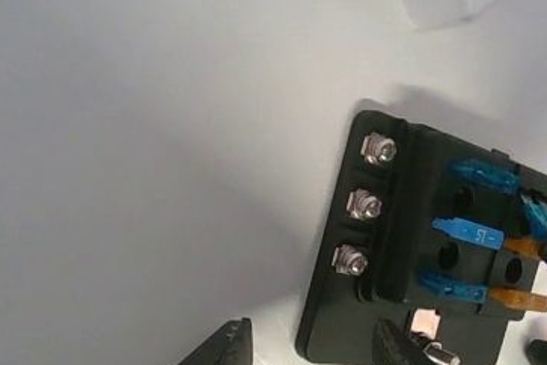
How far forward until the jaws are level with the blue fuse at pixel x=463, y=230 in centimetres? No need to be exact. -> ~2 cm
how far sideways is the blue fuse at pixel x=463, y=230 from the tool tip
In centimetres, please. No need to be exact. -> 4 cm to the right
